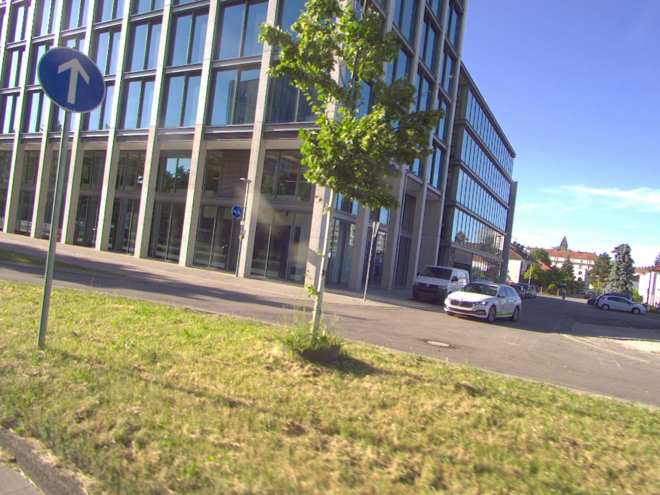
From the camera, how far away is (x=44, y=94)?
4.07 metres

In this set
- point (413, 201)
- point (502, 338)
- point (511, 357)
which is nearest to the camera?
point (511, 357)

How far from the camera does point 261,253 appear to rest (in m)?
53.4

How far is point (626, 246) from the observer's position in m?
69.6

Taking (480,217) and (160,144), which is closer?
(160,144)

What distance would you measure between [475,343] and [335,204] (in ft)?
18.8

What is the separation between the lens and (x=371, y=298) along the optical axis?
61.6ft

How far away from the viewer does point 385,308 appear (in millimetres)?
15711

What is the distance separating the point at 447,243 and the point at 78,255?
26670 mm

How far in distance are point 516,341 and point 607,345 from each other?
4.32m

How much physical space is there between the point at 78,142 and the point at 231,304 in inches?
931

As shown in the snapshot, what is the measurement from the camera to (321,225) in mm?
18532

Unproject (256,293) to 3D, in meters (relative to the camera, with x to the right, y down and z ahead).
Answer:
(-2.66, 1.61, 15.03)

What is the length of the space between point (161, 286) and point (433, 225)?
22809 mm

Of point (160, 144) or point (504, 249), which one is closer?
point (160, 144)

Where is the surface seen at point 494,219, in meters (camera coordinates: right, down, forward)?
(19.67, -3.23, 47.79)

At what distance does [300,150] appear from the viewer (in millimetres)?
5307

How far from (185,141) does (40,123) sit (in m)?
15.2

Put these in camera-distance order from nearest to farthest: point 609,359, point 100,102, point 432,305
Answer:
point 100,102 → point 609,359 → point 432,305

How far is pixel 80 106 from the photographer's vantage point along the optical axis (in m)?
4.31

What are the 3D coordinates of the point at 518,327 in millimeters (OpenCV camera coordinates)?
(7023, 2855, 14753)

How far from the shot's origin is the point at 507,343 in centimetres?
996

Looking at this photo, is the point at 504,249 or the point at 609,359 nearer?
the point at 609,359
